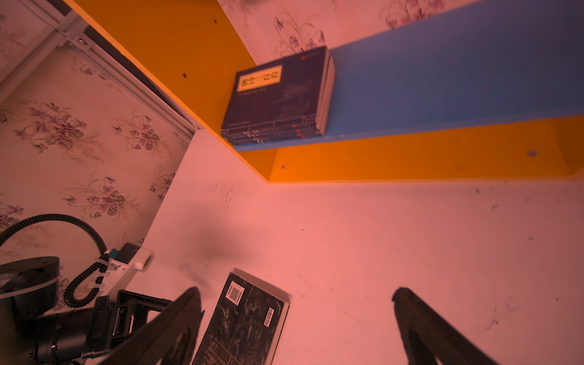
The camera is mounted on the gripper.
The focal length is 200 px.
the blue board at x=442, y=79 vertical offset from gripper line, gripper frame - up: 3 inches
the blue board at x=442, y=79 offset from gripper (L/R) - right: 8 inches
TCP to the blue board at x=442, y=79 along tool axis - 9 inches
